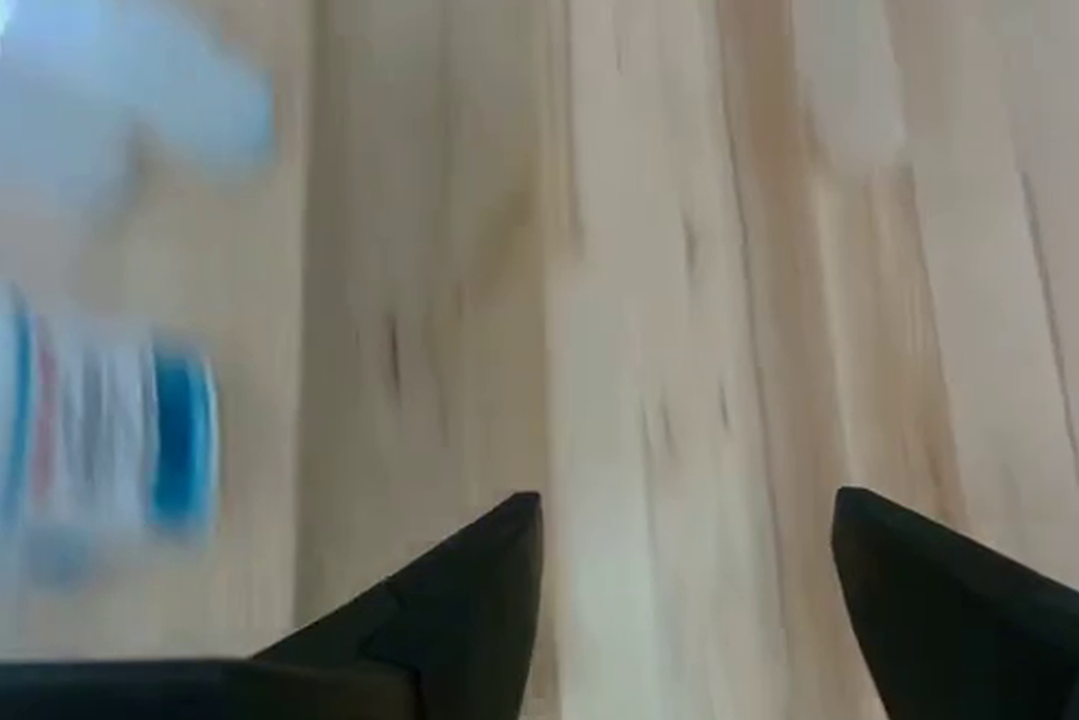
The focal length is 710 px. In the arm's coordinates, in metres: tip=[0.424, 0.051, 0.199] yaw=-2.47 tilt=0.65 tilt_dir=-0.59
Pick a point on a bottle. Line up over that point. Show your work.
Bottle: at (64, 400)
Going straight down, the gripper lands at: (755, 567)
Error right in the image ≈ -0.139 m
Error up in the image ≈ 0.030 m
Image right, in the arm's axes = (cos(yaw), sin(yaw)) = (cos(-2.47), sin(-2.47)) = (-0.783, -0.622)
Image up, in the arm's axes = (-sin(yaw), cos(yaw)) = (0.622, -0.783)
Move = error right × image right + error up × image up = -0.139 × (-0.783, -0.622) + 0.030 × (0.622, -0.783) = (0.127, 0.063) m
Goal = tip + move = (0.424, 0.051) + (0.127, 0.063) = (0.551, 0.114) m
Distance to move = √(0.127² + 0.063²) = 0.142 m
Lined up before the move (within 0.02 m)? 0.142 ≥ 0.02, so no
